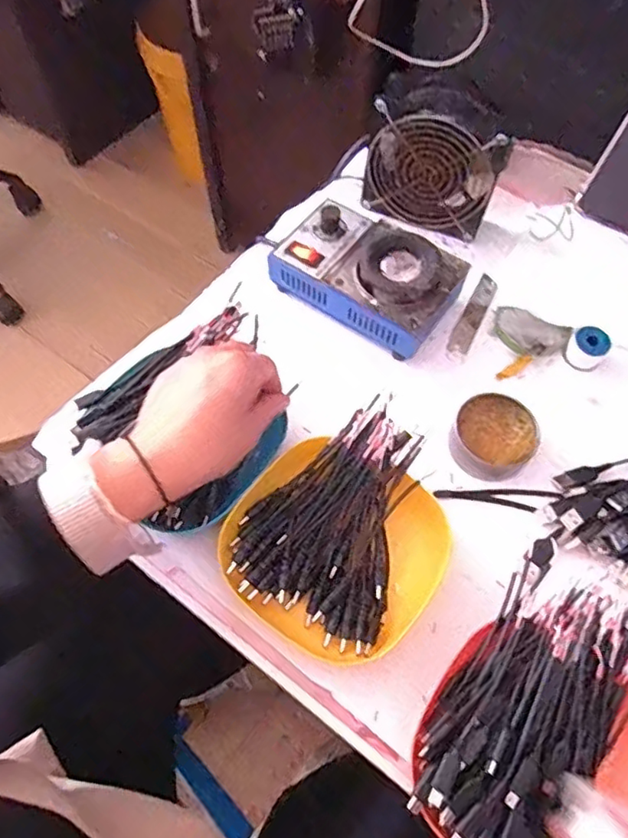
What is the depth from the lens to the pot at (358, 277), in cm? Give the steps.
Opposite edges: (293, 230), (442, 317)
Physical span across the line of sight ≈ 14.9 cm
Span in pixels = sqrt((442 - 293)^2 + (317 - 230)^2) = 173 px
Focal length ≈ 590 px
Distance = focal length * physical span / span in pixels = 590 * 14.9 / 173 = 50.8 cm
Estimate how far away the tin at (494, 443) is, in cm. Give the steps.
Opposite edges: (448, 438), (539, 438)
Physical span across the line of sight ≈ 7.1 cm
Span in pixels = 539 - 448 = 91 px
Distance = focal length * physical span / span in pixels = 590 * 7.1 / 91 = 46.0 cm
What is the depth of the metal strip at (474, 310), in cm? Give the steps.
Opposite edges: (490, 277), (452, 355)
Physical span across the line of sight ≈ 7.9 cm
Span in pixels = sqrt((490 - 452)^2 + (355 - 277)^2) = 87 px
Distance = focal length * physical span / span in pixels = 590 * 7.9 / 87 = 53.6 cm
